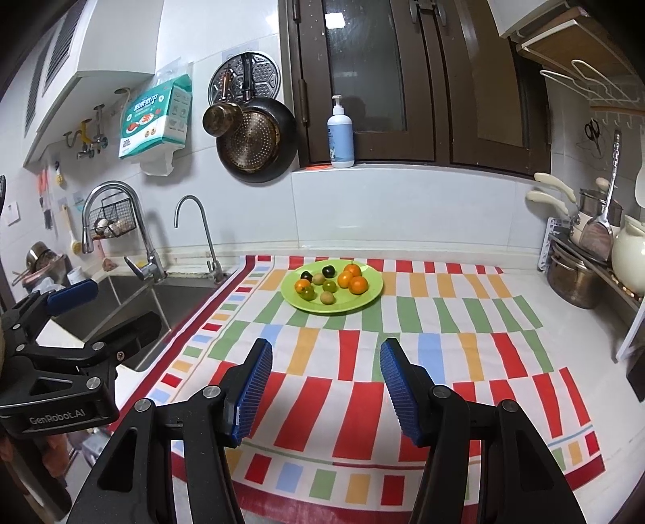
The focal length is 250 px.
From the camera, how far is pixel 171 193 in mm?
656

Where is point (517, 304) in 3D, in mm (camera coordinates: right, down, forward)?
(412, 59, 416)

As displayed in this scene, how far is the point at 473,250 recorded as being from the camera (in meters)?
0.570

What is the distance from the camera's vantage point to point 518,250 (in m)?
0.546

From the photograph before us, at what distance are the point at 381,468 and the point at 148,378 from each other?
0.387 m

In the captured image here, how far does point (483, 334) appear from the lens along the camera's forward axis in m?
0.368

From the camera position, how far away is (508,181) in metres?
0.472

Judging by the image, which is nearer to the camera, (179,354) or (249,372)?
(249,372)

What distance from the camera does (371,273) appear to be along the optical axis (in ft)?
1.839

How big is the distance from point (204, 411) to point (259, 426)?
0.828ft

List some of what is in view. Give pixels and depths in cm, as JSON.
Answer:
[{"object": "green plate", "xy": [371, 296], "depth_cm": 47.9}]

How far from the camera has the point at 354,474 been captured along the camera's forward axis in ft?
0.668

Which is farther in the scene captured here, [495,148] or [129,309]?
[129,309]

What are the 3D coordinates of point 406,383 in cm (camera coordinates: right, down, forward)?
(3.0, 4.0, 8.4)

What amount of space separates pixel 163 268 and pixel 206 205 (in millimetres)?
278

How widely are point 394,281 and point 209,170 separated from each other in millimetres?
582

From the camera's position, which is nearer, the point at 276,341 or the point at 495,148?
the point at 276,341

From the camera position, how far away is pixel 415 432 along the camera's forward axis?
0.064 meters
